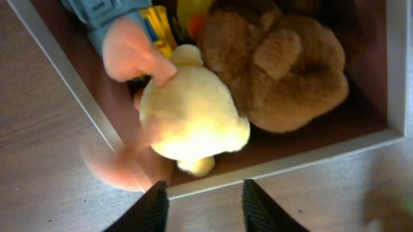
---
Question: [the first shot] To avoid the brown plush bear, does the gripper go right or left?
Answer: left

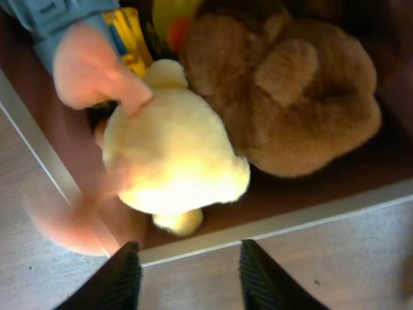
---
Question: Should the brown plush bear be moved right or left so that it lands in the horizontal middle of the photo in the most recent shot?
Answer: left

